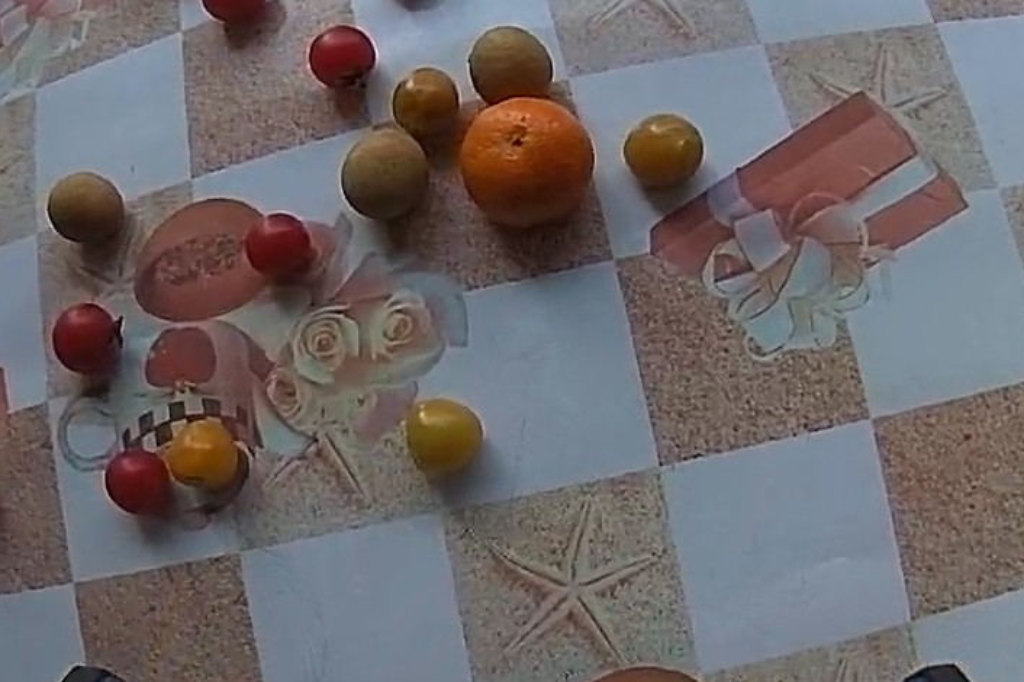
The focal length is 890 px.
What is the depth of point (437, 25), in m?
0.281
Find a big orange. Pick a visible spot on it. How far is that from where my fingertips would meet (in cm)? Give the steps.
Where the fingertips would meet: at (517, 668), depth ≈ 12.9 cm
Big orange: at (528, 161), depth ≈ 24.0 cm
Forward = object depth - fingertip depth = 24.0 - 12.9 = 11.1 cm
Right of the fingertips ≈ 0.4 cm
Down from the fingertips ≈ -10.9 cm
Distance = √(forward² + right² + down²) = √(11.1² + 0.4² + (-10.9)²) = 15.6 cm
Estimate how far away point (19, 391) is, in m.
0.284
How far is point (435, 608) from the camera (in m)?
0.260
